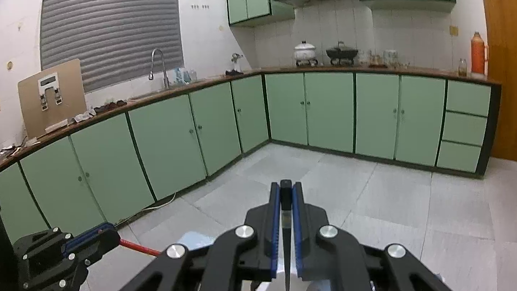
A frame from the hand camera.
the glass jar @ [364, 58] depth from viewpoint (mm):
1669
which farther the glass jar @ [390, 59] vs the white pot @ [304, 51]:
white pot
